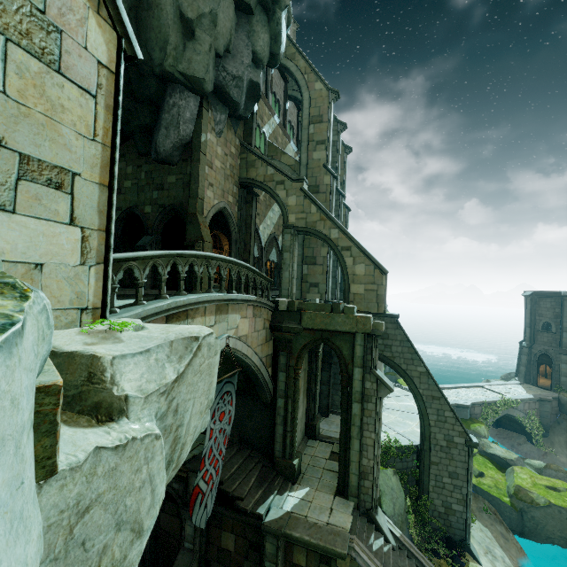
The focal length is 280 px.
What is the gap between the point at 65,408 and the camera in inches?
114

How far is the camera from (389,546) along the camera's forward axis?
11.2 metres

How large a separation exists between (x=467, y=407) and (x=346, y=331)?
59.7 feet

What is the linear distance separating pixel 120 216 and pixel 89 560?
17792 millimetres

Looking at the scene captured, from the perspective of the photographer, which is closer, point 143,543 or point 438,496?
point 143,543

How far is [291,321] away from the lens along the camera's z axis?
13.1m

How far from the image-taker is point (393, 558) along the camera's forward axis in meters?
10.9

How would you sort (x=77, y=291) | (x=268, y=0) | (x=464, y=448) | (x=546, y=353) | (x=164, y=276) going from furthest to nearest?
(x=546, y=353), (x=268, y=0), (x=464, y=448), (x=164, y=276), (x=77, y=291)

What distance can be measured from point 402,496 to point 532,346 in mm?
25738

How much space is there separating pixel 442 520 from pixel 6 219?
20135 millimetres

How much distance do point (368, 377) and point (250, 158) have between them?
15.0 meters

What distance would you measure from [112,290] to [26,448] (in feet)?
17.7

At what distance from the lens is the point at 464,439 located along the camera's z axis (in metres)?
14.0

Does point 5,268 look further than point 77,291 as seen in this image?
No

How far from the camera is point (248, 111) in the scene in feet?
58.1

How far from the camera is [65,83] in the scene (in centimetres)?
412

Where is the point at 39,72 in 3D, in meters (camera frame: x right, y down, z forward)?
(-3.29, -2.85, 3.82)

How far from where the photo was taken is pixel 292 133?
30.2 meters

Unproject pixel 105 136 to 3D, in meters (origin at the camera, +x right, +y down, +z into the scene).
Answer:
(-2.97, -2.45, 4.74)

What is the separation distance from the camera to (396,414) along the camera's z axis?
20.8m

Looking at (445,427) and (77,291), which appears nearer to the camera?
(77,291)

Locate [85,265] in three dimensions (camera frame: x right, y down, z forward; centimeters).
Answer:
(-315, -29, 450)

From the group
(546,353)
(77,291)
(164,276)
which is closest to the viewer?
(77,291)
